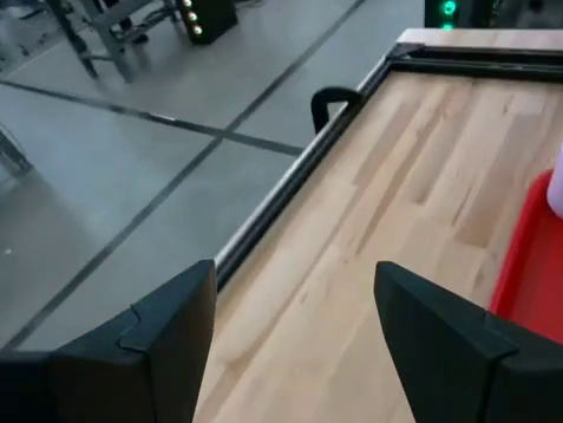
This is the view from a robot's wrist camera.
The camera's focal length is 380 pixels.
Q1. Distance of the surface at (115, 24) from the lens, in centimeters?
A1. 312.6

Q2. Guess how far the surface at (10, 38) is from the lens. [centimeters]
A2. 435.9

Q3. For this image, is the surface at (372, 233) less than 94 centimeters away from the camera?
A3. yes

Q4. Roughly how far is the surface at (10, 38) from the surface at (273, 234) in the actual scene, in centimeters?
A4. 537.9

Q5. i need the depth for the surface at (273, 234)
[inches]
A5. 22.3

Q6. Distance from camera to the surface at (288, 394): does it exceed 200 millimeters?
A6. yes

